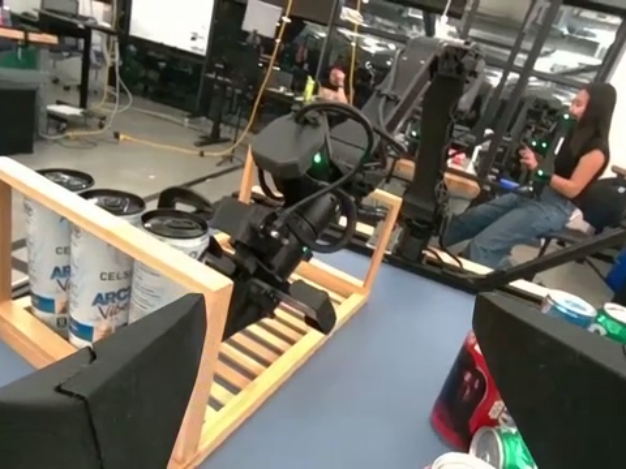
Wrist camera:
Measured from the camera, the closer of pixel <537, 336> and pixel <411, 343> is pixel <537, 336>.
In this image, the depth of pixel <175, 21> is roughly 322.6 cm.
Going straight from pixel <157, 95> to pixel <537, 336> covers 439.3 cm.
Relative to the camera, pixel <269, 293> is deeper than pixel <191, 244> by 6.6 cm.
